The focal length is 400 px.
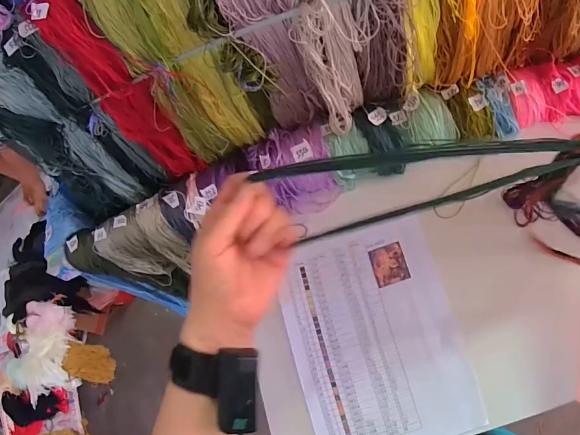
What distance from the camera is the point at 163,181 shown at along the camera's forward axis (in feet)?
1.945

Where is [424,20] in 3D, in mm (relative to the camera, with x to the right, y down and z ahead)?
(141, -234, 407)

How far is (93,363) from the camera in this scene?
46.61 inches

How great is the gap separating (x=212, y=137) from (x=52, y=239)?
0.351m

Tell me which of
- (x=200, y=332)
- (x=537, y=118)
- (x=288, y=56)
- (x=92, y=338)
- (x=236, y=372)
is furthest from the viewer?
(x=92, y=338)

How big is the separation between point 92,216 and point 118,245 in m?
0.071

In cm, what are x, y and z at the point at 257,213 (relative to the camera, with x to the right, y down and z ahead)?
(-2.6, -0.4, 32.8)

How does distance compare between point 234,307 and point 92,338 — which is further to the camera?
point 92,338

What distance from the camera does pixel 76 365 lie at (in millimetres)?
1113

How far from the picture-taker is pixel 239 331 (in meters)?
0.324

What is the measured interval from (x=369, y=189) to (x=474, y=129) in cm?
17.3

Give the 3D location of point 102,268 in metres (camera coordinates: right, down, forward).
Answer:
(-0.319, 0.073, 0.618)

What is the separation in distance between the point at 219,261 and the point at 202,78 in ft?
0.766

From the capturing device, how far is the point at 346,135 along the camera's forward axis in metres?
0.518

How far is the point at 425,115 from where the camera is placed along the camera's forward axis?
0.501 meters

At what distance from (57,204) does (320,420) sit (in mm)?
559

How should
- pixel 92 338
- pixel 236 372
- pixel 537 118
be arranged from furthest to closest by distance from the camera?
1. pixel 92 338
2. pixel 537 118
3. pixel 236 372

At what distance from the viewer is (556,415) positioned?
3.534 ft

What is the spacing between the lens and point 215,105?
0.475m

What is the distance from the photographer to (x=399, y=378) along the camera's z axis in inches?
17.53

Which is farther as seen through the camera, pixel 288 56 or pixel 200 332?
pixel 288 56

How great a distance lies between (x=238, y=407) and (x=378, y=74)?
1.332 feet

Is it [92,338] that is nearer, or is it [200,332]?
[200,332]
